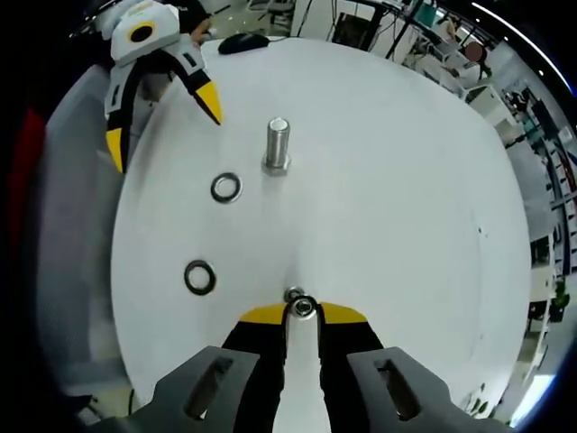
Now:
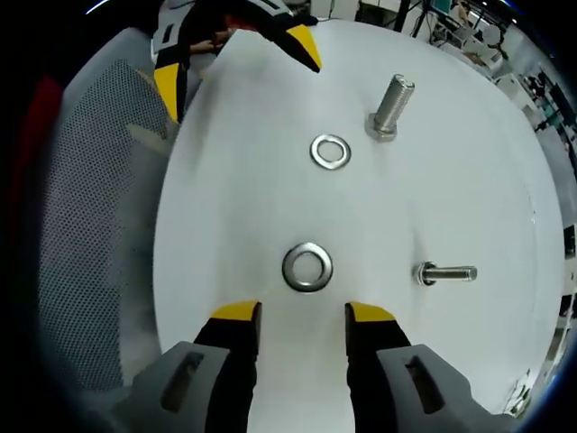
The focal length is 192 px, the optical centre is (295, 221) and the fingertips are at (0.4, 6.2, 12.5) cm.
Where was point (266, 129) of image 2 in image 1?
[185, 168]
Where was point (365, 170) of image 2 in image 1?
[256, 201]
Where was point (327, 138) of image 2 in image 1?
[225, 176]
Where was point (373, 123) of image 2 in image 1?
[266, 160]
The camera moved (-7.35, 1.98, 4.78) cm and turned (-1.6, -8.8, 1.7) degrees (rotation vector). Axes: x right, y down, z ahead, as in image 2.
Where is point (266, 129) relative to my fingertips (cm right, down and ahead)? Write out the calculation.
Same point in image 1: (185, 168)
Lens distortion: too large to triangulate
Estimated depth ≈ 16.2 cm
Right of the camera ≈ -2.7 cm
Down from the camera ≈ -8.5 cm
Offset = (right, down, depth) - fingertips = (-2.7, -8.5, 16.2) - (0.4, 6.2, 12.5) = (-3.1, -14.7, 3.7) cm
Would closing now pinch that exact spot? no
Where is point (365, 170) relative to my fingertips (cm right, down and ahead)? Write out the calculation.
Same point in image 1: (256, 201)
Lens distortion: too large to triangulate
Estimated depth ≈ 15.0 cm
Right of the camera ≈ 5.9 cm
Down from the camera ≈ -4.3 cm
Offset = (right, down, depth) - fingertips = (5.9, -4.3, 15.0) - (0.4, 6.2, 12.5) = (5.5, -10.5, 2.5) cm
Would closing now pinch that exact spot? no
